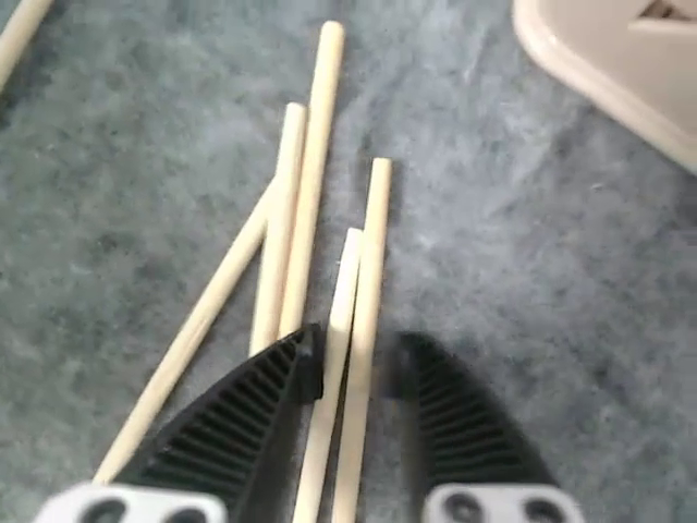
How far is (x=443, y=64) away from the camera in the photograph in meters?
0.119

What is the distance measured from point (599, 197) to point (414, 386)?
0.208 feet

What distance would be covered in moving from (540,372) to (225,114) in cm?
9.9

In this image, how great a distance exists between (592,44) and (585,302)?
0.057m

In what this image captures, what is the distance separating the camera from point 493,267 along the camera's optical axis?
11.9 centimetres

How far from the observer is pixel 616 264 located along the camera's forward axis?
117mm

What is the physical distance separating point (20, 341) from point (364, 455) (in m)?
0.093

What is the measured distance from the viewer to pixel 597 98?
0.114 m

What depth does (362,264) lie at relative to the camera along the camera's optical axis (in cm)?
11.8

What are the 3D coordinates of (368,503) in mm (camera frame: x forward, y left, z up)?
(122, -2, -60)

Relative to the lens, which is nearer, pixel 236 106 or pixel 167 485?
pixel 167 485

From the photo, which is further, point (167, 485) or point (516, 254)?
point (516, 254)

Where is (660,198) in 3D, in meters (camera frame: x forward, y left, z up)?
(0.117, -0.071, 0.015)

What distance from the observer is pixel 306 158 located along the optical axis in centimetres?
11.8

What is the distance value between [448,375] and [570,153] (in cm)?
6.1

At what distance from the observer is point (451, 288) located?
0.394ft

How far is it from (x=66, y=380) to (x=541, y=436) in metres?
0.120

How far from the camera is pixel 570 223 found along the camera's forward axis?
0.387 feet

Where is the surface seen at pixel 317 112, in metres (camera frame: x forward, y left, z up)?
(0.118, 0.010, 0.036)

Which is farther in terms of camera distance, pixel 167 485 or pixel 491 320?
pixel 491 320

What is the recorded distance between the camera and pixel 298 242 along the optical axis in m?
0.119
